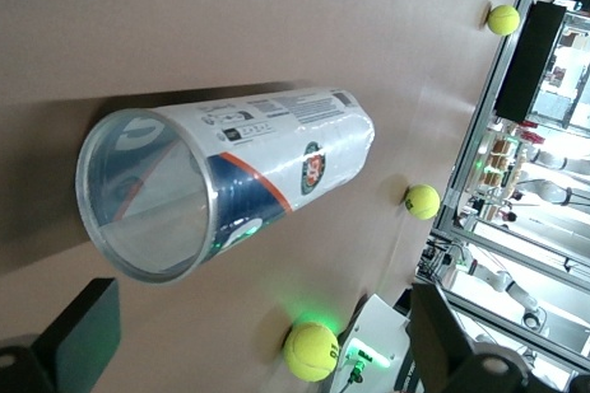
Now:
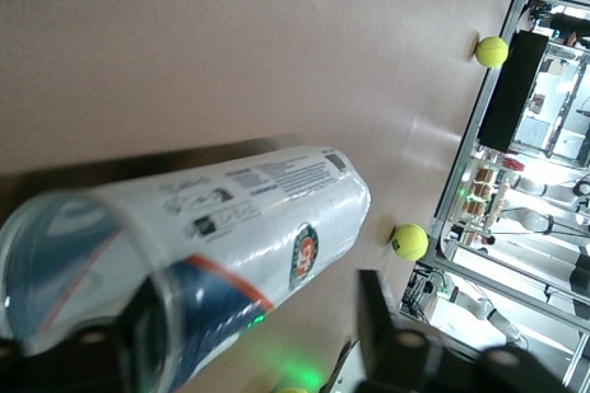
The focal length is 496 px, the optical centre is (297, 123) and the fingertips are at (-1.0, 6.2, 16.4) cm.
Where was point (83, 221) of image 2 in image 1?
[141, 141]
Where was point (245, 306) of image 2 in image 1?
[267, 194]
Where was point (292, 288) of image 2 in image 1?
[304, 192]
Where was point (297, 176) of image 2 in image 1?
[307, 106]
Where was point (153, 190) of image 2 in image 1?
[193, 109]
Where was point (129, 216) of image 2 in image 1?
[176, 123]
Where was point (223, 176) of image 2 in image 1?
[245, 103]
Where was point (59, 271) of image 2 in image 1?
[126, 167]
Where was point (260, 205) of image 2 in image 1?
[275, 125]
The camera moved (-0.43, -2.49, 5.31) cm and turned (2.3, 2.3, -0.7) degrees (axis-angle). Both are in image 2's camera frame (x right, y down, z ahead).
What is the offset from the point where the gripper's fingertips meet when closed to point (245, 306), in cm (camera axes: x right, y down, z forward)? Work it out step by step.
In image 1: (267, 194)
Lens distortion: small
Without the rotation = (267, 194) rotated by (-2.3, -2.3, 0.7) degrees = (246, 214)
Parallax in y = 214 - 306 = -92 px
Pixels from centre = 214 - 123 = 91 px
Depth = (focal length · move down - pixels from centre · move ahead) / parallax = (496 · (-2.49) - 91 · 5.31) / (-92) = (-1235.04 - 483.21) / (-92) = -1718.25 / (-92) = 18.7 cm
Right of the camera = (x - centre x) · depth / focal length = (245 - 297) · 18.7 / 496 = -2.0 cm
Down from the camera = (y - centre y) · depth / focal length = (306 - 123) · 18.7 / 496 = 6.9 cm
Offset = (right, down, depth) - fingertips = (-2.0, 6.9, 18.7) - (-1.0, 6.2, 16.4) = (-1.0, 0.7, 2.3) cm
Between the fingers? no
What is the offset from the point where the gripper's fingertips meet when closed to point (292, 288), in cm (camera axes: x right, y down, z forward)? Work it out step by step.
In image 1: (304, 192)
Lens distortion: small
Without the rotation = (304, 192) rotated by (-2.3, -2.3, 0.7) degrees = (283, 212)
Parallax in y = 212 - 288 = -76 px
Pixels from centre = 212 - 123 = 89 px
Depth = (focal length · move down - pixels from centre · move ahead) / parallax = (496 · (-2.49) - 89 · 5.31) / (-76) = (-1235.04 - 472.59) / (-76) = -1707.63 / (-76) = 22.5 cm
Right of the camera = (x - centre x) · depth / focal length = (292 - 297) · 22.5 / 496 = -0.2 cm
Down from the camera = (y - centre y) · depth / focal length = (288 - 123) · 22.5 / 496 = 7.5 cm
Offset = (right, down, depth) - fingertips = (-0.2, 7.5, 22.5) - (-1.0, 6.2, 16.4) = (0.8, 1.3, 6.1) cm
Between the fingers? no
